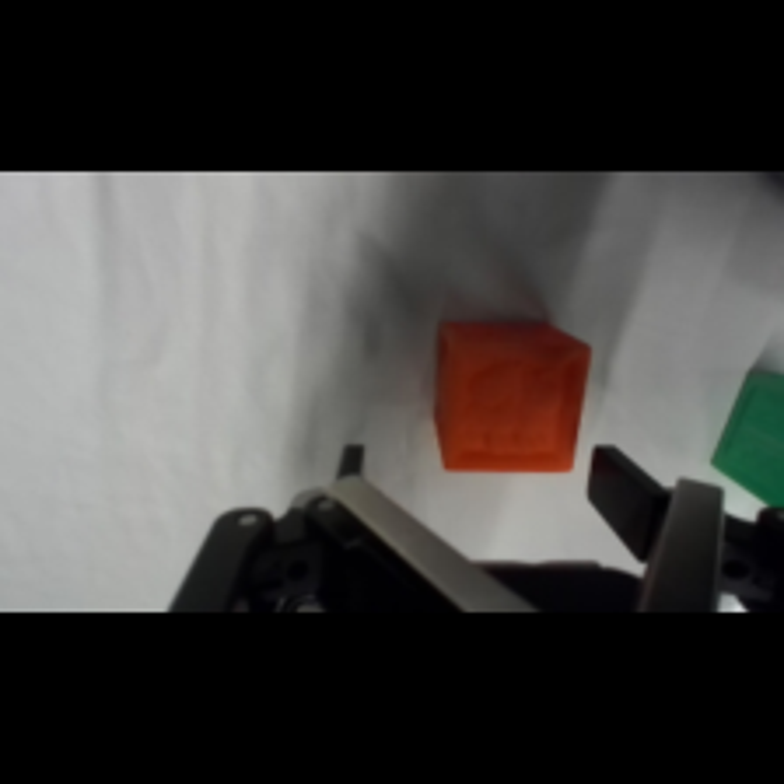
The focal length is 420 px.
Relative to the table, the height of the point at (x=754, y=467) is 2 centimetres.
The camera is 21 centimetres above the table.
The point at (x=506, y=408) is 5 centimetres above the table.
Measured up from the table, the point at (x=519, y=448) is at 5 centimetres.
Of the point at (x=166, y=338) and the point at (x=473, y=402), the point at (x=473, y=402) is higher.
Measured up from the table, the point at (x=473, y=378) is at 5 centimetres.
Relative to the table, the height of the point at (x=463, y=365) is 5 centimetres.
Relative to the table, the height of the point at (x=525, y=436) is 5 centimetres.
